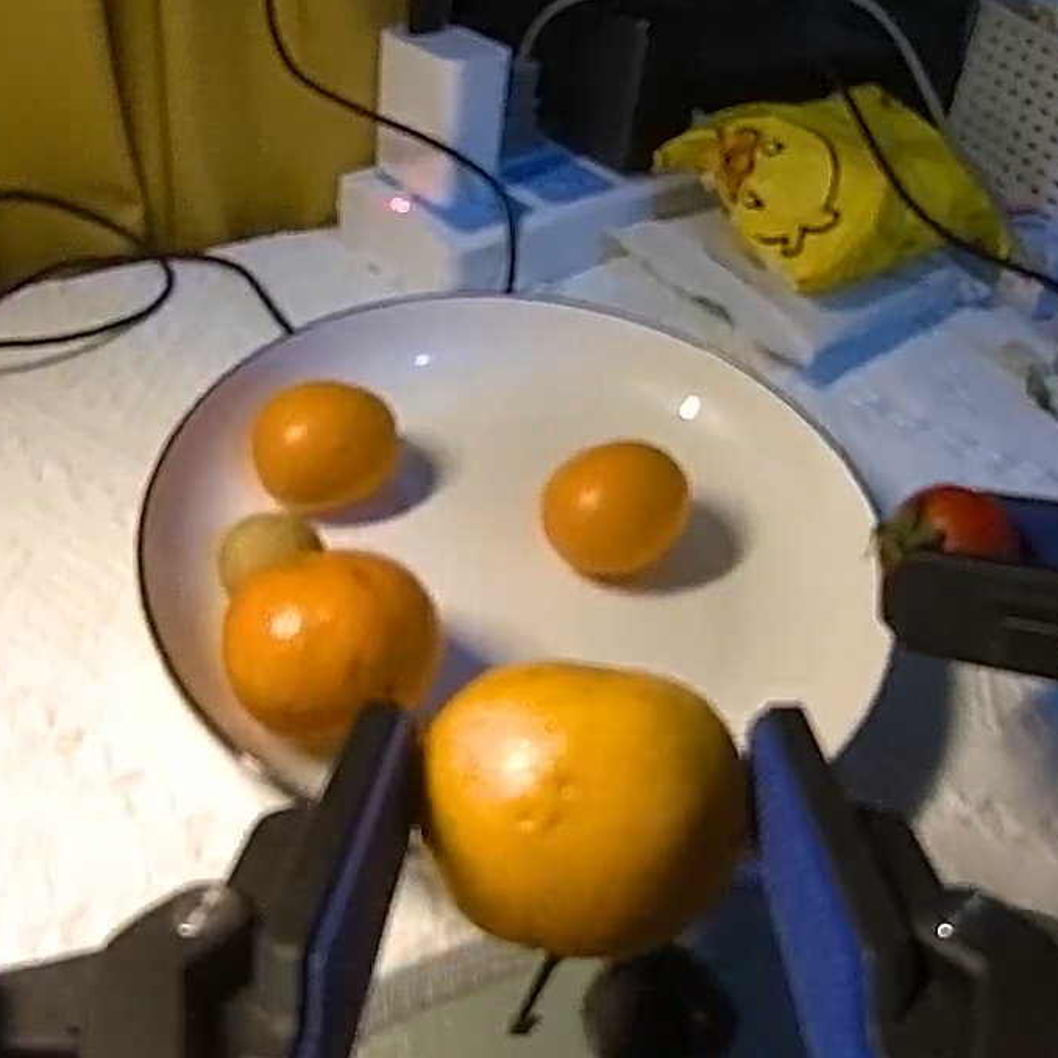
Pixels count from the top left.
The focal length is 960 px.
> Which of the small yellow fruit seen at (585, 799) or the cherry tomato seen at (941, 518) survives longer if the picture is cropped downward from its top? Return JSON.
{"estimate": "the small yellow fruit"}
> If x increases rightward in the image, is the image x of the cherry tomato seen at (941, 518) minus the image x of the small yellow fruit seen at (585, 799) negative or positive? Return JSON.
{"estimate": "positive"}
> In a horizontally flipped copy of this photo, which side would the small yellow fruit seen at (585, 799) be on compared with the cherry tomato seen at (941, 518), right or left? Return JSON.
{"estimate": "right"}
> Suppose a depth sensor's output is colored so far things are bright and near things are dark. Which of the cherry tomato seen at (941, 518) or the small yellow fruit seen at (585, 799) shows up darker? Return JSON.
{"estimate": "the small yellow fruit"}
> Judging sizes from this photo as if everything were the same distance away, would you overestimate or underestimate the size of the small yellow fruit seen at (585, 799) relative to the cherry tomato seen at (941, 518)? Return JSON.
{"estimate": "overestimate"}
